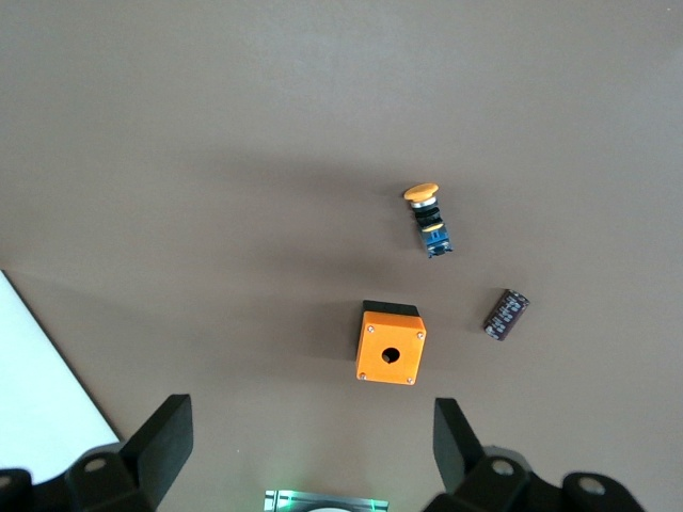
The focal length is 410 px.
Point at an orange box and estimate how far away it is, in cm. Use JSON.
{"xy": [392, 330], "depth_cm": 48.1}
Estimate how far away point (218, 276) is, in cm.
52.1
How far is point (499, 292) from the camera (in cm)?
53.2
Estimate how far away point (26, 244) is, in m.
0.50
